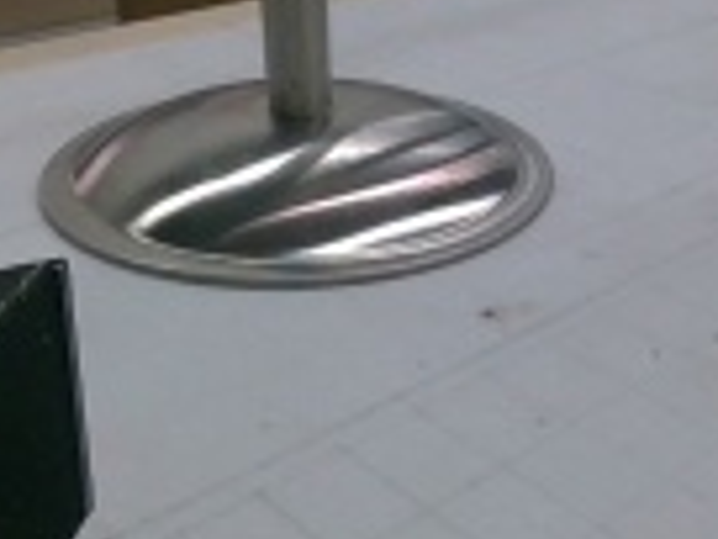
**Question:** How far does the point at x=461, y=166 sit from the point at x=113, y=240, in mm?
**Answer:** They're about 103 mm apart.

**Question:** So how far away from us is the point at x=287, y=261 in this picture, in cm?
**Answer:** That's 28.6 cm.

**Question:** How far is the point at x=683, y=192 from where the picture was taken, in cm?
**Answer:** 33.0 cm.

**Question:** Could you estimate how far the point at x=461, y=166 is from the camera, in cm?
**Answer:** Somewhere near 33.7 cm.

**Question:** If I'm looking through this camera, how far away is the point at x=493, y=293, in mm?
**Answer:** 279 mm, roughly.

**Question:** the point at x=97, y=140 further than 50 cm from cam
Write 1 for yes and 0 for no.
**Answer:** 0

